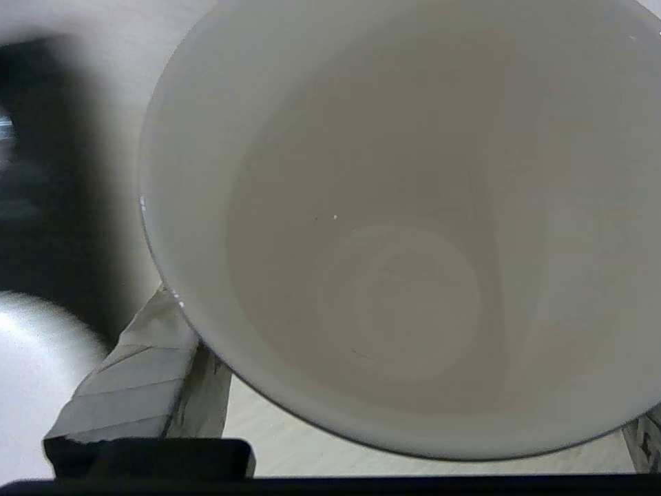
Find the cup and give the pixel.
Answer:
(448, 228)

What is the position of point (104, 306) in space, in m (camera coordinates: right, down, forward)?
(-0.083, 0.022, 0.173)

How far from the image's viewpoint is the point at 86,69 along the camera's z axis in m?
0.208

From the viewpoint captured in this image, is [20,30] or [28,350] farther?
[20,30]

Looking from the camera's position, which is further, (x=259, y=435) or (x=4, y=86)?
(x=4, y=86)

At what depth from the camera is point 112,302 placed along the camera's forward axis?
0.572 feet

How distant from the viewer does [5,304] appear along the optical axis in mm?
169

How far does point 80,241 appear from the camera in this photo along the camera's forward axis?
0.590 feet

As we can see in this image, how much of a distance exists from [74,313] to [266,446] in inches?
3.34

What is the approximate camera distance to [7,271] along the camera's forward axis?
174mm

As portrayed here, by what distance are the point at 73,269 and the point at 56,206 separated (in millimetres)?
28

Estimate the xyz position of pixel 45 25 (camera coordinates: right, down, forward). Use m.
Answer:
(-0.130, -0.102, 0.217)

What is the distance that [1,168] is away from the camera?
190 millimetres

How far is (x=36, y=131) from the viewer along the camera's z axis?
0.642ft

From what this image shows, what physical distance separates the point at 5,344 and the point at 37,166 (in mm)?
71

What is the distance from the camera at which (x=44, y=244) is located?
0.178 m

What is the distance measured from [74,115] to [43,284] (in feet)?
0.243

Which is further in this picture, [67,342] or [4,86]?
[4,86]
